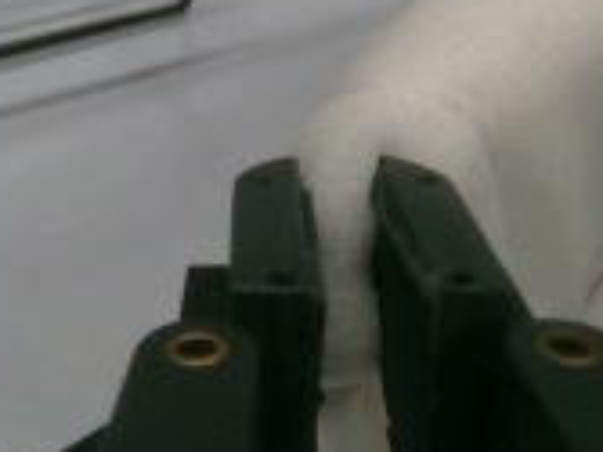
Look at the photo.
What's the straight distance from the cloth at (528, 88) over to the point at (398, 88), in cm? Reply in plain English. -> From the cloth at (528, 88) to the point at (398, 88) it is 2.3 centimeters.
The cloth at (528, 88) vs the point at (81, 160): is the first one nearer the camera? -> Yes.
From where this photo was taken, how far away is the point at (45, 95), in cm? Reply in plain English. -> Along the camera's viewing axis, the point at (45, 95) is 25.1 centimeters out.
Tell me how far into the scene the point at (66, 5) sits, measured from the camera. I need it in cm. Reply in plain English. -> The image puts the point at (66, 5) at a depth of 28.2 centimeters.
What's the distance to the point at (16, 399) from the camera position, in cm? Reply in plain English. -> The range from the camera to the point at (16, 399) is 18.7 centimeters.
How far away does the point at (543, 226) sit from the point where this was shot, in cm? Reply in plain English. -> Measured from the camera, the point at (543, 226) is 13.2 centimeters away.
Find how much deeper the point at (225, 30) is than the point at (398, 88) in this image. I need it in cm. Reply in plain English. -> Along the viewing axis, the point at (225, 30) lies beyond the point at (398, 88) by 17.7 centimeters.
